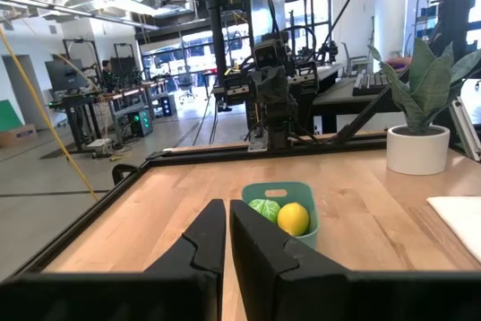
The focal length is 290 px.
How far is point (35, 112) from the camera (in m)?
6.303
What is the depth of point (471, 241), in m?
0.346
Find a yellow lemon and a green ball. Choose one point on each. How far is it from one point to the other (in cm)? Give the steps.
Yellow lemon: pixel (294, 216), depth ≈ 40.4 cm
Green ball: pixel (266, 206), depth ≈ 43.7 cm
Difference in the image plane ≈ 3.3 cm
Depth difference = 43.7 - 40.4 = 3.3 cm
Distance = √(difference in the image plane² + depth difference²) = √(3.3² + 3.3²) = 4.7 cm
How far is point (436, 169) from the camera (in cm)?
53.2
